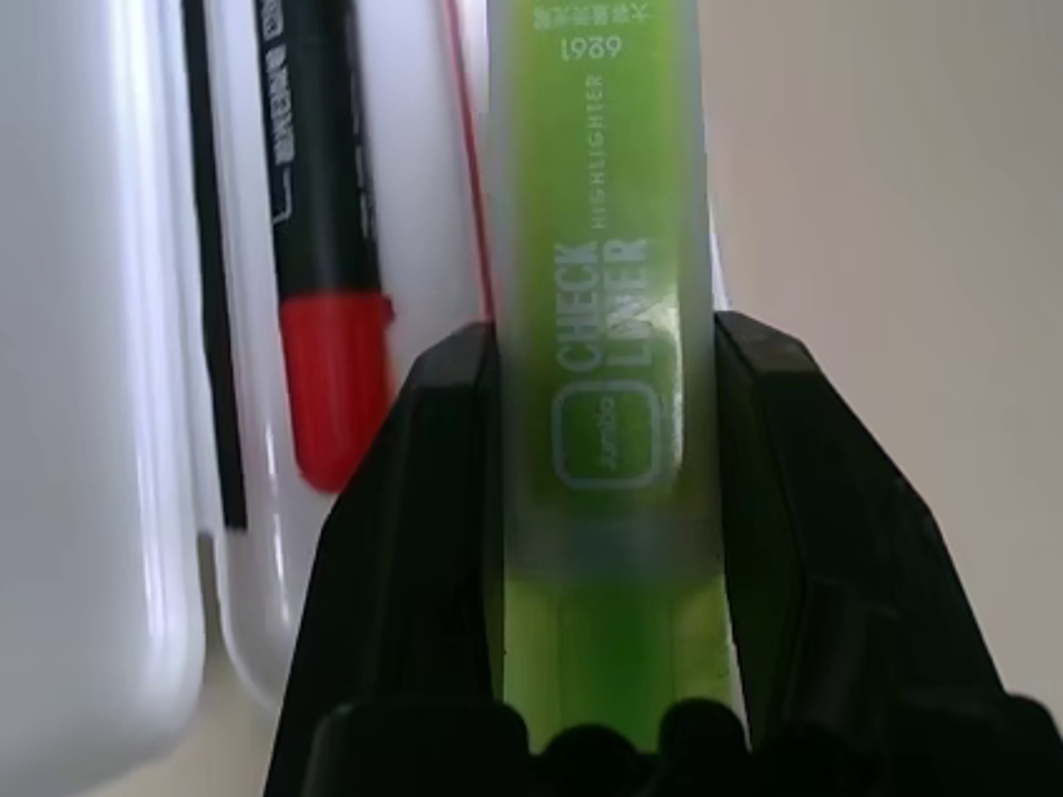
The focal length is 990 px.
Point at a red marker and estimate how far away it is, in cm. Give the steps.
Position in the image: (327, 269)
Edge pixels: (266, 148), (361, 140)
Apparent span = sqrt((361 - 266)^2 + (148 - 140)^2) = 95 px
Physical span: about 1.6 cm
Distance from the camera = focal length * physical span / apparent span = 990 * 1.6 / 95 = 16.7 cm
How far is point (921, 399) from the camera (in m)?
0.163
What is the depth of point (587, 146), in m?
0.106
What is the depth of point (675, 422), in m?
0.103
